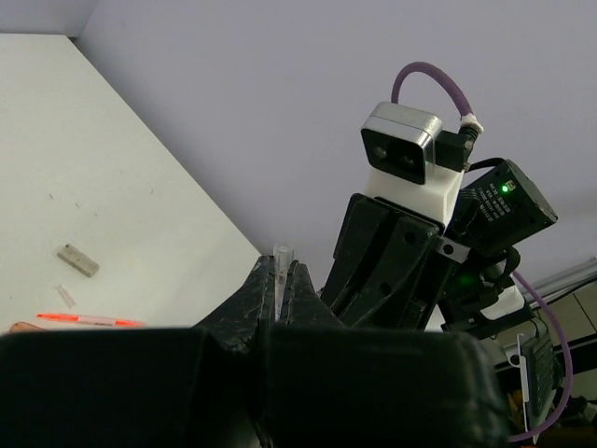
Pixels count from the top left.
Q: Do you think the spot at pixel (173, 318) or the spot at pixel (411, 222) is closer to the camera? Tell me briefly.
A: The spot at pixel (411, 222) is closer to the camera.
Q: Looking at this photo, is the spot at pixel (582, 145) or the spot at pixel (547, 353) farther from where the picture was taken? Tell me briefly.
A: Probably the spot at pixel (547, 353).
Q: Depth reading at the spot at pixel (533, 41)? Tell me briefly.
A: Somewhere near 57.1 cm.
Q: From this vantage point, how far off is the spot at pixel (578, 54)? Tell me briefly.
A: Looks like 56.2 cm.
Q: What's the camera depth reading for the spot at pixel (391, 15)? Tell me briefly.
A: Roughly 61.1 cm.
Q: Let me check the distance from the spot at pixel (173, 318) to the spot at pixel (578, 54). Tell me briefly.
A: I get 75.7 cm.
